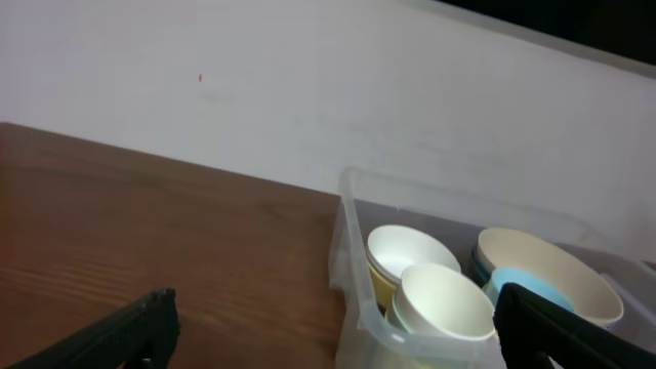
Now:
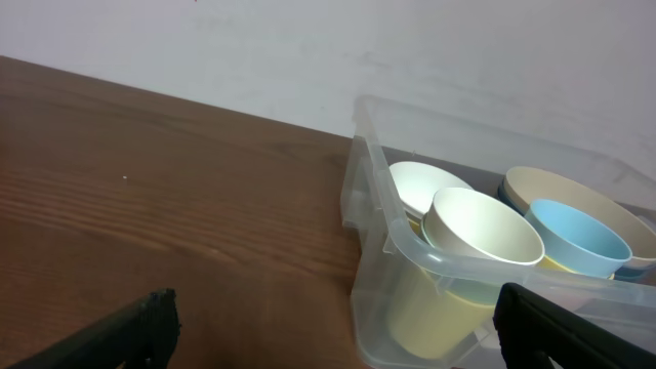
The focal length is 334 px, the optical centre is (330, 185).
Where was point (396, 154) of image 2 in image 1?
[379, 213]
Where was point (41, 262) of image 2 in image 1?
[49, 335]
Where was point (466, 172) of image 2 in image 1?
[446, 228]
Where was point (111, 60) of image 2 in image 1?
[117, 127]
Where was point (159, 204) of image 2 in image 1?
[158, 271]
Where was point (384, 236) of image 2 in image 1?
[358, 313]
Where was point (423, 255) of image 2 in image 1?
[388, 336]
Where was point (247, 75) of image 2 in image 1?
[242, 140]
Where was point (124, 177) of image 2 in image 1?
[127, 245]
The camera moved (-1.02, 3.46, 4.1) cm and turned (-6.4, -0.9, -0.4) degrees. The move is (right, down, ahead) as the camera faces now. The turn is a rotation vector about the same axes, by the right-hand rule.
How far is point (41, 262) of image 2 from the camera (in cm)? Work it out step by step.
Same point in image 1: (49, 335)
Lens distortion: small
Without the rotation = (49, 335) rotated by (6.4, 0.9, 0.4) degrees = (68, 289)
Disparity in x = 68 − 41 = 27 px
Pixels from centre = 68 − 330 = -262 px
Depth = (focal length × move right − pixels from centre × move ahead) ÷ disparity = (334 × (-1.02) − (-262) × 4.1) ÷ 27 = (-340.68 − (-1074.2)) ÷ 27 = 733.52 ÷ 27 = 27.2 cm
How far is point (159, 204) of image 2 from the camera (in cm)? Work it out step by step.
Same point in image 1: (158, 271)
Lens distortion: small
Without the rotation = (158, 271) rotated by (6.4, 0.9, 0.4) degrees = (168, 231)
Disparity in y = 231 − 204 = 27 px
Pixels from centre = 231 − 185 = 46 px
Depth = (focal length × move down − pixels from centre × move ahead) ÷ disparity = (334 × 3.46 − 46 × 4.1) ÷ 27 = (1155.64 − 188.6) ÷ 27 = 967.04 ÷ 27 = 35.8 cm
